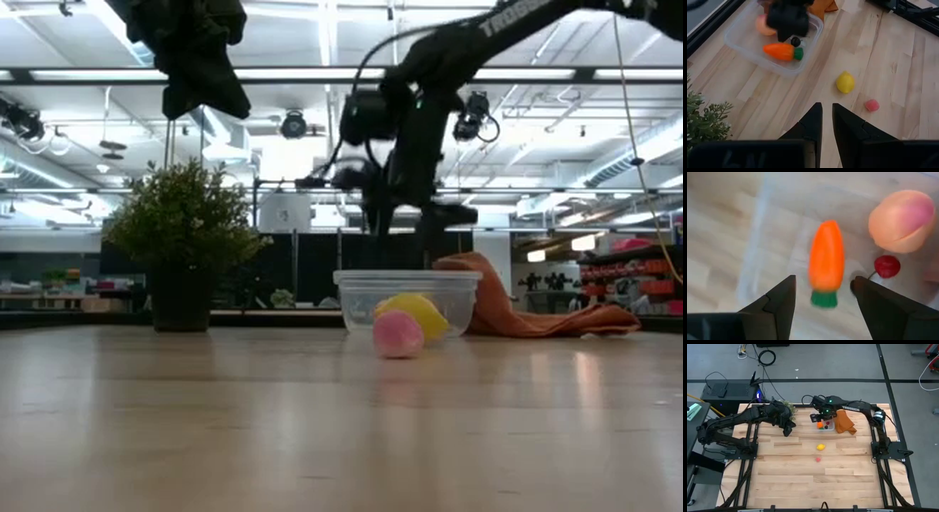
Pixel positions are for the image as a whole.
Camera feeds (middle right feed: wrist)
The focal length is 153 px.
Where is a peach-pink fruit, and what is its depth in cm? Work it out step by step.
Location: (902, 219)
Edge pixels: (886, 250), (916, 191)
Span in pixels = sqrt((916 - 886)^2 + (250 - 191)^2) = 66 px
Actual span ≈ 5.6 cm
Depth = focal length * actual span / span in pixels = 153 * 5.6 / 66 = 13.0 cm
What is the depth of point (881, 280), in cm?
18.5
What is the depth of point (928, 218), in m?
0.124
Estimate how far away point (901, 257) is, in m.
0.176
